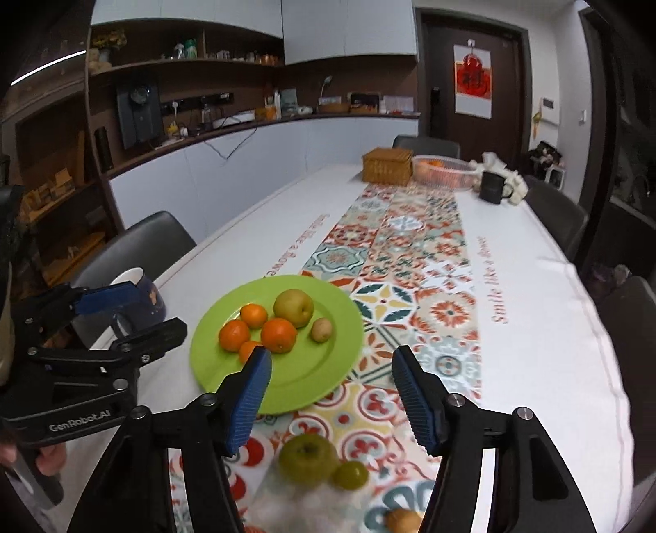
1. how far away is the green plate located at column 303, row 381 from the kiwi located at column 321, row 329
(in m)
It's about 0.065 m.
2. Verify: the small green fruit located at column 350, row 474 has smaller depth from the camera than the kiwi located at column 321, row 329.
yes
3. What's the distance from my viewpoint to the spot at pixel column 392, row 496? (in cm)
15.7 cm from the camera.
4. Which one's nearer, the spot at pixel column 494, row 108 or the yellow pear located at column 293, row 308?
The yellow pear located at column 293, row 308 is closest.
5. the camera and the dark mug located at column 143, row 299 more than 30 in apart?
no
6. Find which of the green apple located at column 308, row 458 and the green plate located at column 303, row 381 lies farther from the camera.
The green plate is deeper.
